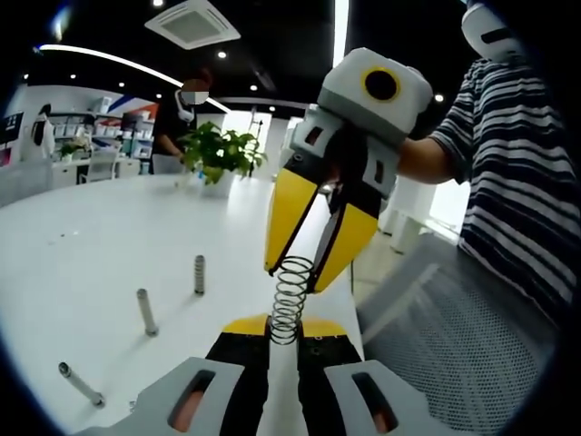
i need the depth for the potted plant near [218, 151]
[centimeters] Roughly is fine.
Estimated at 72 cm.
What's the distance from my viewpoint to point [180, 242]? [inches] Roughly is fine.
14 in, roughly.
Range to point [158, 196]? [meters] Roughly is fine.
It's about 0.62 m away.
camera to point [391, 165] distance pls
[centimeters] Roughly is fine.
Looks like 12 cm.
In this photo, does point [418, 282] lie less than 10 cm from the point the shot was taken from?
no
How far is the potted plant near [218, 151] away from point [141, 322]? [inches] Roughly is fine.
About 28 in.
